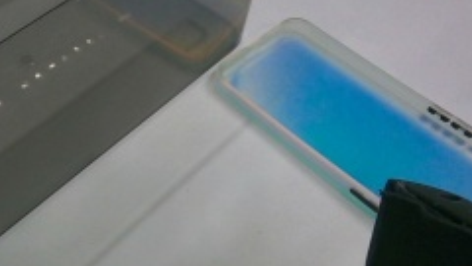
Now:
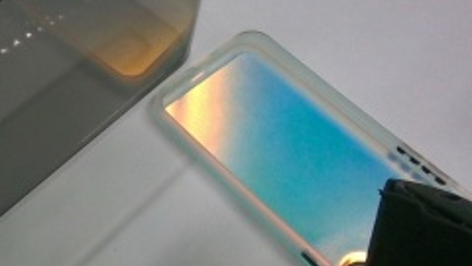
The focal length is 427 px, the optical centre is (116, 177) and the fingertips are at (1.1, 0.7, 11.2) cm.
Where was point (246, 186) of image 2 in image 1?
[300, 138]
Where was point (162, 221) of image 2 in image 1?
[223, 171]
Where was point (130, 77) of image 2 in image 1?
[191, 58]
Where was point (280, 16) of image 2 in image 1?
[318, 7]
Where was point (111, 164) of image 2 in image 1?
[179, 125]
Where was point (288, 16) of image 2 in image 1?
[325, 7]
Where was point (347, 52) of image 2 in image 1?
[379, 34]
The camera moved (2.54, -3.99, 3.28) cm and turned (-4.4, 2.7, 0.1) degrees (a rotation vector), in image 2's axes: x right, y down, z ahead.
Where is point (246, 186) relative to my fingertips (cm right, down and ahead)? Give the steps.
In image 1: (300, 138)
Lens distortion: small
With the camera's turn undone = (300, 138) rotated by (4.4, -2.7, -0.1) degrees = (278, 105)
Parallax in y = 105 - 186 = -81 px
Pixels from centre = 105 - 177 = -72 px
Depth = (focal length * move down - pixels from centre * move ahead) / parallax = (427 * (-3.99) - (-72) * 3.28) / (-81) = (-1703.73 - (-236.16)) / (-81) = -1467.57 / (-81) = 18.1 cm
Right of the camera = (x - centre x) * depth / focal length = (246 - 116) * 18.1 / 427 = 5.5 cm
Down from the camera = (y - centre y) * depth / focal length = (186 - 177) * 18.1 / 427 = 0.4 cm
From the fingertips = (right, down, depth) - fingertips = (5.5, 0.4, 18.1) - (1.1, 0.7, 11.2) = (4.4, -0.3, 6.9) cm
Would closing now pinch that exact spot? no
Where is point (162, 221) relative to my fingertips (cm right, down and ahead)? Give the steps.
In image 1: (223, 171)
Lens distortion: small
With the camera's turn undone = (223, 171) rotated by (4.4, -2.7, -0.1) degrees = (202, 138)
Parallax in y = 138 - 221 = -83 px
Pixels from centre = 138 - 177 = -39 px
Depth = (focal length * move down - pixels from centre * move ahead) / parallax = (427 * (-3.99) - (-39) * 3.28) / (-83) = (-1703.73 - (-127.92)) / (-83) = -1575.81 / (-83) = 19.0 cm
Right of the camera = (x - centre x) * depth / focal length = (162 - 116) * 19.0 / 427 = 2.0 cm
Down from the camera = (y - centre y) * depth / focal length = (221 - 177) * 19.0 / 427 = 2.0 cm
From the fingertips = (right, down, depth) - fingertips = (2.0, 2.0, 19.0) - (1.1, 0.7, 11.2) = (0.9, 1.3, 7.8) cm
Would closing now pinch that exact spot? no
